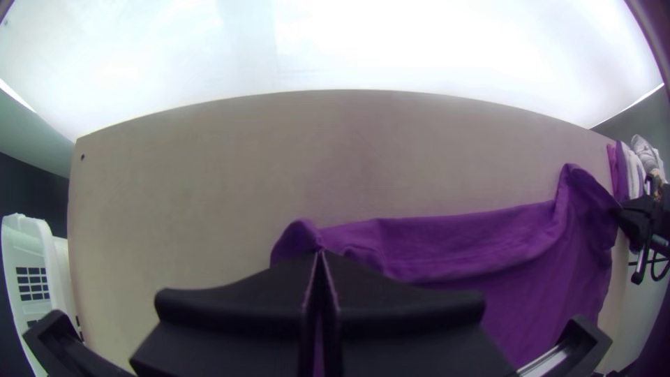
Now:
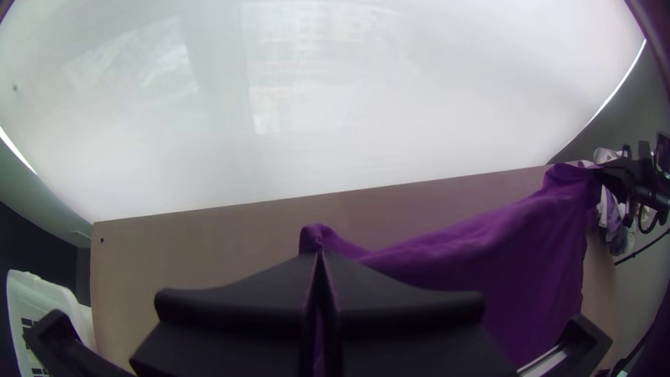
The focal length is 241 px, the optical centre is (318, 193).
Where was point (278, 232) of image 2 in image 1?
[298, 130]
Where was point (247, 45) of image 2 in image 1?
out of view
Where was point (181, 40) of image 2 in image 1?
out of view
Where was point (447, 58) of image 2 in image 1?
out of view
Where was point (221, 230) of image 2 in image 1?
[221, 126]
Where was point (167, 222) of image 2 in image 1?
[154, 123]
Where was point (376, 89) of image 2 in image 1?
[421, 0]
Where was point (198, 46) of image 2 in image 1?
out of view
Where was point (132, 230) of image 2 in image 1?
[114, 138]
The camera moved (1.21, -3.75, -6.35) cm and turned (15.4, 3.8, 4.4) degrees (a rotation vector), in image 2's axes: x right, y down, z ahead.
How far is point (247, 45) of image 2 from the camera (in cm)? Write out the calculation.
Match in image 1: out of view, so can't triangulate
Estimated depth: about 28.7 cm
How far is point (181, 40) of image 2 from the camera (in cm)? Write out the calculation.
Match in image 1: out of view, so can't triangulate
Estimated depth: about 24.7 cm
